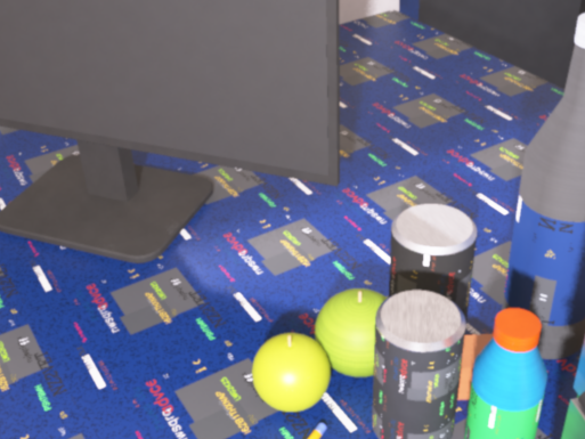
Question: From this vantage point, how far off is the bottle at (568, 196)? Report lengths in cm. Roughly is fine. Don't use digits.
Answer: sixty-two centimetres

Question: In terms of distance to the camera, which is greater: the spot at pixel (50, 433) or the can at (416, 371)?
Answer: the spot at pixel (50, 433)

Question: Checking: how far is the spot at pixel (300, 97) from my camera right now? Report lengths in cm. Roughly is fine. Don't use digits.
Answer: seventy-five centimetres

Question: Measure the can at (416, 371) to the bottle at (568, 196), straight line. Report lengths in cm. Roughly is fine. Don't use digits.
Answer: eighteen centimetres

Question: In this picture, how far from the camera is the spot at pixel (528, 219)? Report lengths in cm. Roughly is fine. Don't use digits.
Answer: sixty-six centimetres

